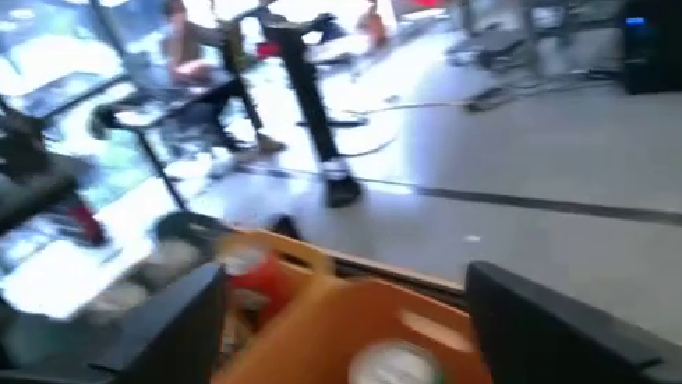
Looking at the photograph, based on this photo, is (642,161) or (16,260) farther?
(16,260)

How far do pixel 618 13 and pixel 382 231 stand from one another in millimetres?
1633

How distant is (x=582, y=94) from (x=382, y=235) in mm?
1493

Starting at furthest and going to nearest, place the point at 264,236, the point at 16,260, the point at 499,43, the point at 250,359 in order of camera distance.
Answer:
the point at 499,43 > the point at 16,260 > the point at 264,236 > the point at 250,359

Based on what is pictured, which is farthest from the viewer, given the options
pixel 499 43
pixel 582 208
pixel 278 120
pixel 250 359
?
pixel 278 120

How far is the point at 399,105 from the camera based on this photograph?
343.3cm

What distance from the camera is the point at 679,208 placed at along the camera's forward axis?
1.72 m

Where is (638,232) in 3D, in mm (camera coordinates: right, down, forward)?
(1058, 146, 1680)

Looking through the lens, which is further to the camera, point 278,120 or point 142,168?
point 278,120

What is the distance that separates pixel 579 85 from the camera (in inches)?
109.14

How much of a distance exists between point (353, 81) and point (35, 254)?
2.89 metres

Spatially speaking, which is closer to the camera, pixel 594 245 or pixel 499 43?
pixel 594 245

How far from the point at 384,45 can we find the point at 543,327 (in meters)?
5.01

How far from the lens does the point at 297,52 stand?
2.16m

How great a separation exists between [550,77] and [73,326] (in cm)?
309.8

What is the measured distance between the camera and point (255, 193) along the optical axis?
2927mm

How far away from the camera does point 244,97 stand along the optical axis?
10.243 ft

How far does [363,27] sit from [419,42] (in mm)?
639

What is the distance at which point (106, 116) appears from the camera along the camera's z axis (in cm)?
255.7

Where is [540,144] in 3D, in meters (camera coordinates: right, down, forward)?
(1.006, -0.240, 2.370)

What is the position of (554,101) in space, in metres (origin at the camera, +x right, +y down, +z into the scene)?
(1.228, -0.524, 2.709)

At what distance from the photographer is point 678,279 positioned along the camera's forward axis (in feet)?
4.80

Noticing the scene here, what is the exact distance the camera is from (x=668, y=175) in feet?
6.20
